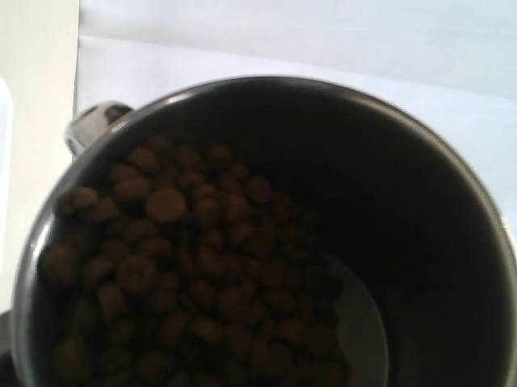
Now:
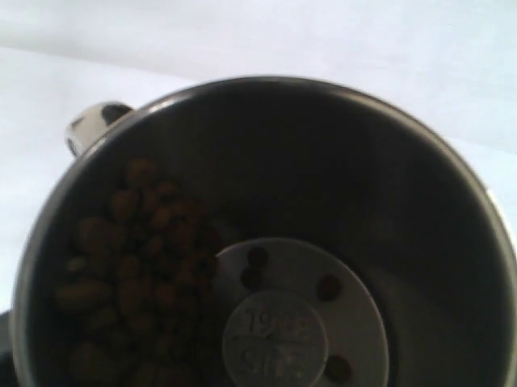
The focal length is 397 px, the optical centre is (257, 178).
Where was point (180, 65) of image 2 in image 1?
[265, 46]
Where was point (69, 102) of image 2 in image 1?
[162, 88]
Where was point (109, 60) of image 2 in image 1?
[197, 45]
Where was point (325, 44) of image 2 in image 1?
[420, 12]
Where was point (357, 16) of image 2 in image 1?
out of view
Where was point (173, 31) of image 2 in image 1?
[258, 12]
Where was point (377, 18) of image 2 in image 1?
out of view
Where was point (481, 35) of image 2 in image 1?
out of view
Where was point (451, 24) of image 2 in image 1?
out of view
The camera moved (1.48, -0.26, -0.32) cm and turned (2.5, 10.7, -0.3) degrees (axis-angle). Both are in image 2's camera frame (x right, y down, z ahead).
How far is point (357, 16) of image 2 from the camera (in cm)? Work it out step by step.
In image 1: out of view, so can't triangulate
Estimated depth ≈ 54.9 cm
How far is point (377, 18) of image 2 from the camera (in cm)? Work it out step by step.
In image 1: out of view, so can't triangulate
Estimated depth ≈ 55.0 cm
